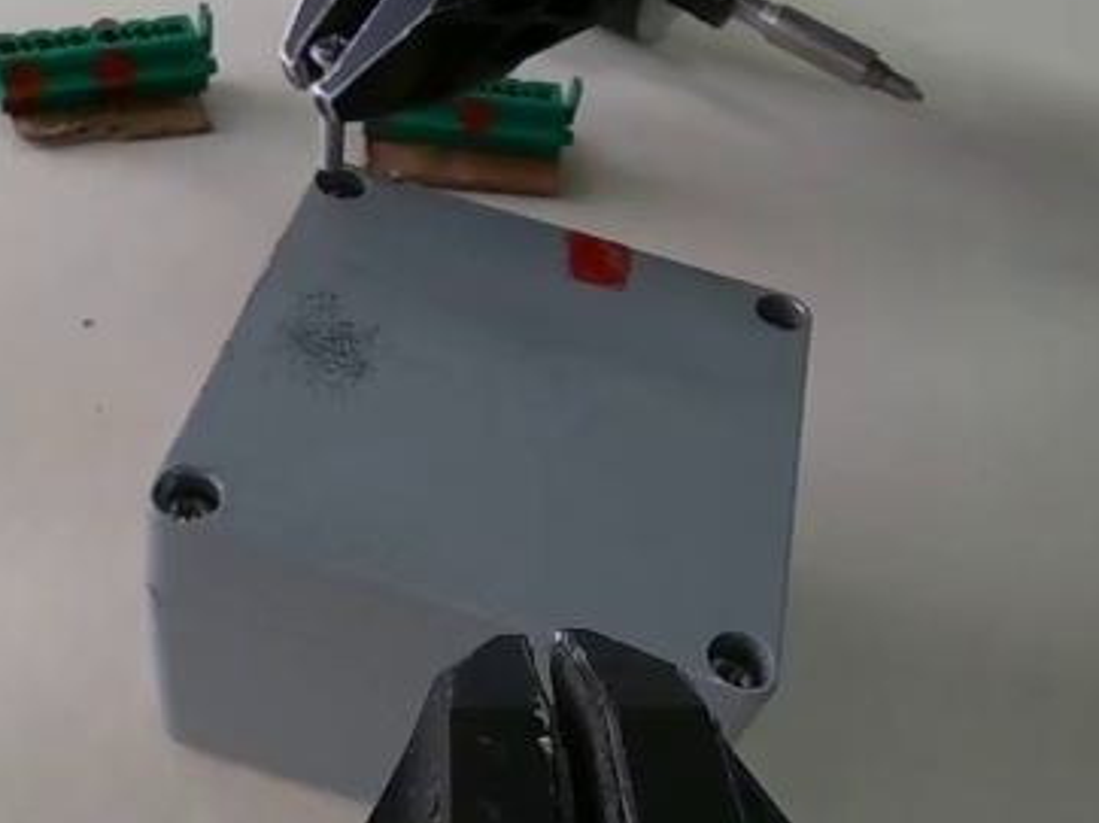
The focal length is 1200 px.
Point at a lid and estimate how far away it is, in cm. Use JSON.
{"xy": [505, 387], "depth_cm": 16.0}
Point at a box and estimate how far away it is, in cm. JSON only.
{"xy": [459, 505], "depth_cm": 14.7}
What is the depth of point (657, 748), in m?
0.074
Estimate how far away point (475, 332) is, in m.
0.164
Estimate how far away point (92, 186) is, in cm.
25.3
